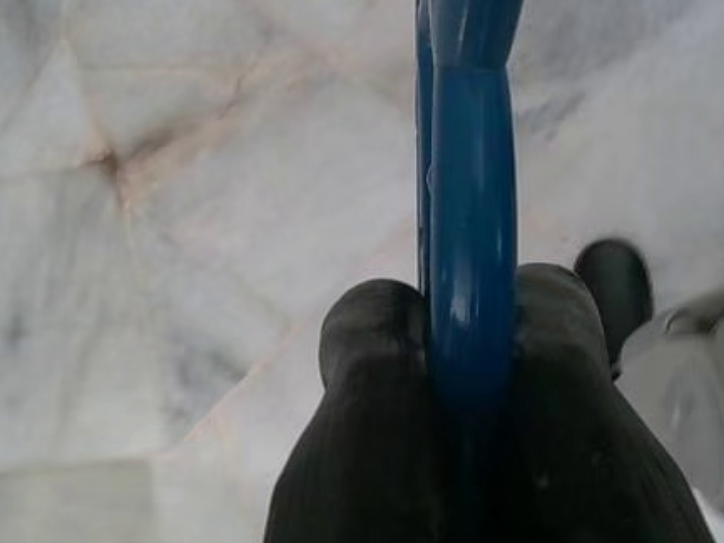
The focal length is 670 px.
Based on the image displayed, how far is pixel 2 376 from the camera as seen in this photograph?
72.9cm

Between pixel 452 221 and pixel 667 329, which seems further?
pixel 667 329

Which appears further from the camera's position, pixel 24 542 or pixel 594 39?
pixel 24 542

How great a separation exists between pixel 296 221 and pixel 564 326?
581 mm

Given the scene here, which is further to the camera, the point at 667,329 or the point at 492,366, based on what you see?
the point at 667,329

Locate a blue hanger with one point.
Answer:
(469,216)

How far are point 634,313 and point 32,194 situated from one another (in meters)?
0.609

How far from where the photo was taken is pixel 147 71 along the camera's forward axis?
0.677 metres

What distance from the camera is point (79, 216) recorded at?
0.701m

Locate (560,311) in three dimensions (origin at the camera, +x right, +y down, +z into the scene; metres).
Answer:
(0.024, 0.005, 0.078)

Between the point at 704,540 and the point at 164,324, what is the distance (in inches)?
26.22

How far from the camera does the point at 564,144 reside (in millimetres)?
592

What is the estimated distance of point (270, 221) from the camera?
65.4 centimetres

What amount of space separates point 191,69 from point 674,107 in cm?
45.4

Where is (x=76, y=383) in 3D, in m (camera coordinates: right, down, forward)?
(-0.297, 0.118, 0.709)

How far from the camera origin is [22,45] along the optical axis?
71.4 cm

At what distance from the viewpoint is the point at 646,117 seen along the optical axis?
1.893ft

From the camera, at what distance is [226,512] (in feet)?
2.224
